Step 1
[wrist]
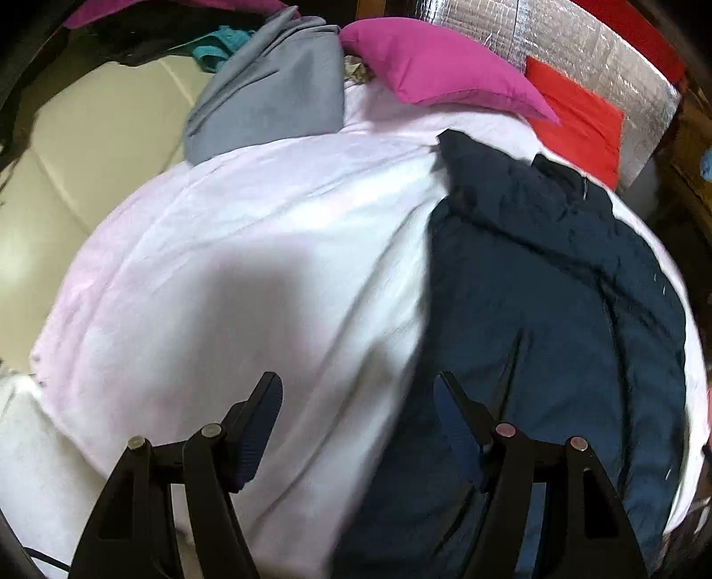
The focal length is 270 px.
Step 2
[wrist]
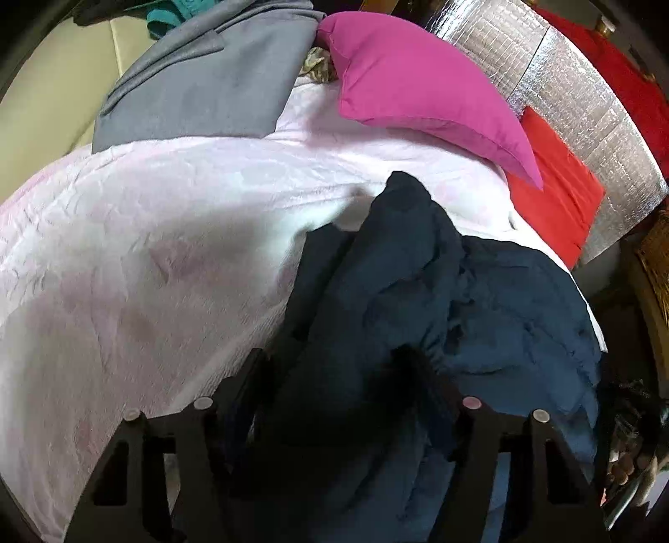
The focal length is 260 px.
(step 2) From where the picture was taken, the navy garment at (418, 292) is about 0.13 m away.
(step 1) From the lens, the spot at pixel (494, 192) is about 0.23 m away.
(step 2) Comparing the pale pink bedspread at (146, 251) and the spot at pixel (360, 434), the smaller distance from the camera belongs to the spot at pixel (360, 434).
